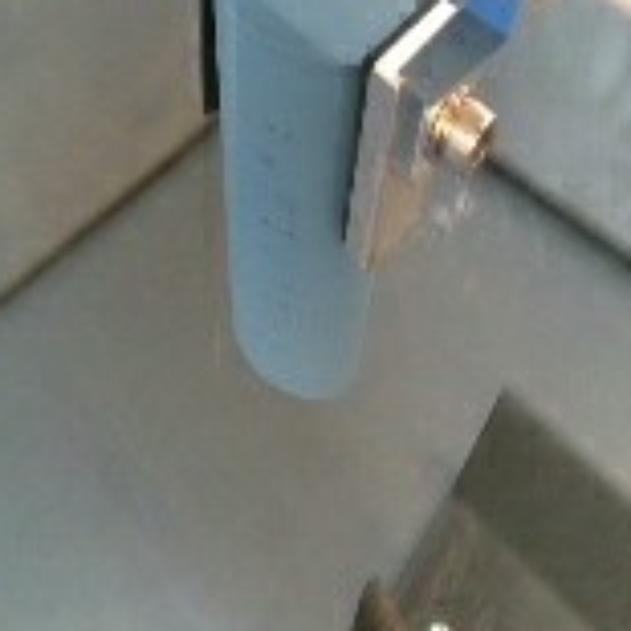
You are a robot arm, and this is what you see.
Q: Check which of the spot at [111, 38] and the spot at [46, 437] is farther from the camera.
A: the spot at [111, 38]
Q: depth from camera for the spot at [624, 95]
A: 13.7 inches
Q: From the camera's point of view, is the spot at [278, 87] or the spot at [168, 523] farther away?
A: the spot at [168, 523]
Q: Estimate depth: the spot at [91, 592].
A: 9.9 inches
Q: Please tell me the depth of the spot at [22, 287] as seen from the camera.
A: 12.4 inches
Q: What's the length of the vector from the spot at [22, 287] to the spot at [168, 523]?
A: 5.0 inches
Q: How distant is the spot at [46, 437] from the spot at [278, 87]?
A: 8.3 inches
